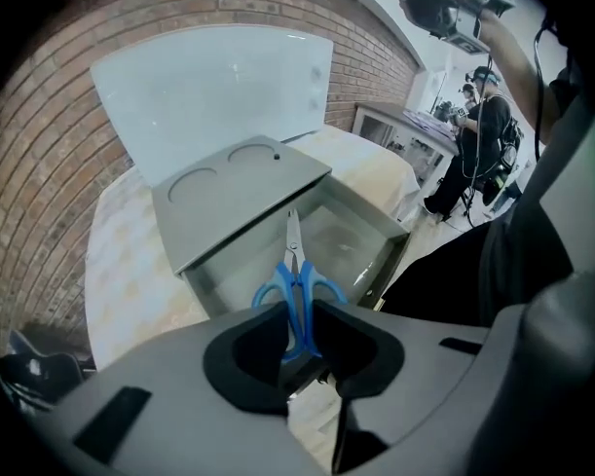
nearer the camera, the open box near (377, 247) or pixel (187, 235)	pixel (187, 235)
